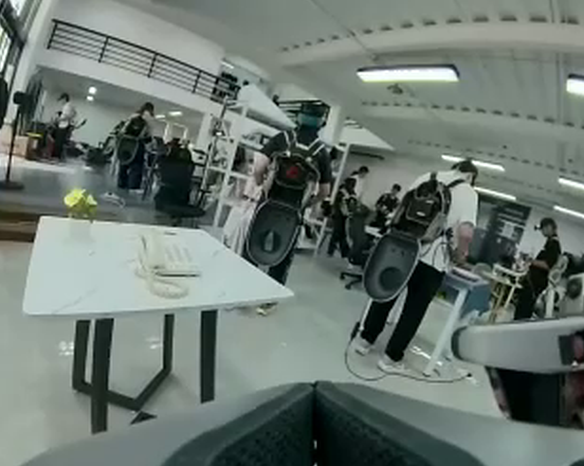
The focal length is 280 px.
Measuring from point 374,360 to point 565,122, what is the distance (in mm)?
3879

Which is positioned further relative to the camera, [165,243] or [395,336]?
[395,336]

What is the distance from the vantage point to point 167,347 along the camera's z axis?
4.241 ft

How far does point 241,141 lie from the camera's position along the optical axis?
3.626 meters

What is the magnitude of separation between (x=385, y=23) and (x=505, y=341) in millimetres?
3351

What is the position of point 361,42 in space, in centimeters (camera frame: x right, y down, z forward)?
(75.3, -219.3, 290.2)

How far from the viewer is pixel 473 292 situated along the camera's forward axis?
1878 mm

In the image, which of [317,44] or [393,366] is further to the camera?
[317,44]

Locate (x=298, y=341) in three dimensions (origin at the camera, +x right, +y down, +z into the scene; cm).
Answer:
(4.3, 82.1, 205.4)

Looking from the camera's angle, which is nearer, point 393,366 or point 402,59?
point 393,366

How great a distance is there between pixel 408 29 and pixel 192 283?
311.6 centimetres

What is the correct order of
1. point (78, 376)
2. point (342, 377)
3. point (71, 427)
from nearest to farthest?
point (71, 427) < point (78, 376) < point (342, 377)

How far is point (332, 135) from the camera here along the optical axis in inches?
197.62

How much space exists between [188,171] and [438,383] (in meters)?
3.643

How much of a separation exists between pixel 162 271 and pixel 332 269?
3683 mm

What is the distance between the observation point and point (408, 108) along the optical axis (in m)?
4.532

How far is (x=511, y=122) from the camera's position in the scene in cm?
334.3

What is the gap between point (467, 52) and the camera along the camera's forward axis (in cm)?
241.3

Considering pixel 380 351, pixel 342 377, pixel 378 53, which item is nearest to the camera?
pixel 342 377

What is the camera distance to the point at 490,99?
3.138m

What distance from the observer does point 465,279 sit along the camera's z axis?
6.275 feet

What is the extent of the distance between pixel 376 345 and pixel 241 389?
1318 mm

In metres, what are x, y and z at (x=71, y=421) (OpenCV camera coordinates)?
(-0.932, 0.757, 0.887)
